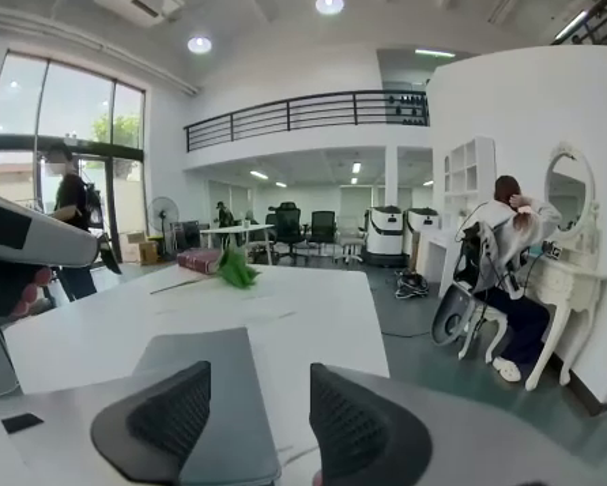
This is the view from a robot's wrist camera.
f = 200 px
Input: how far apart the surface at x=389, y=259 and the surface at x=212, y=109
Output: ~5.61 m
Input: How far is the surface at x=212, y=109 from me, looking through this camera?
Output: ~4.73 m
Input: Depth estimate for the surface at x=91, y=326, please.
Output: ~0.25 m
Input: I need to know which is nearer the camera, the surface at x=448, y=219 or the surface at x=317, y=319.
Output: The surface at x=317, y=319
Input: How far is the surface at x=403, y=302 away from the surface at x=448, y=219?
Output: ~1.71 m
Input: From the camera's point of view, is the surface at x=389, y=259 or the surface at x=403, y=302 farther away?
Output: The surface at x=389, y=259
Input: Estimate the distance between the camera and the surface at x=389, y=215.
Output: ~3.63 m
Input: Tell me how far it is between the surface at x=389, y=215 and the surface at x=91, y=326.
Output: ~3.95 m
